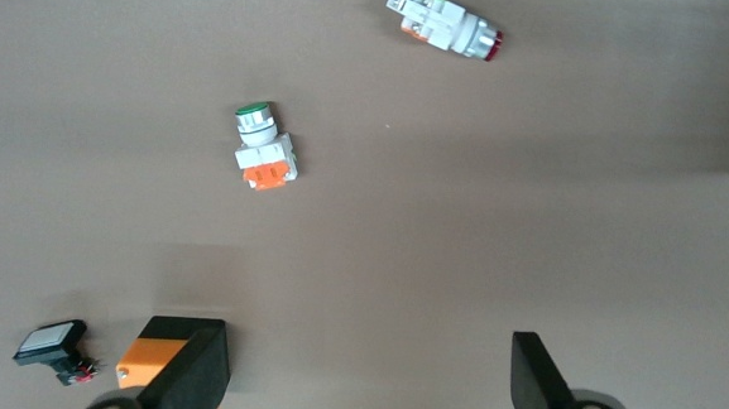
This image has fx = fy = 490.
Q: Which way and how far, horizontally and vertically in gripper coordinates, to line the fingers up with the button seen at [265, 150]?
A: The gripper should go 9.0 centimeters left and 6.1 centimeters up.
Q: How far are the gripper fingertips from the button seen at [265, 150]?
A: I'd put it at 23.7 centimeters.
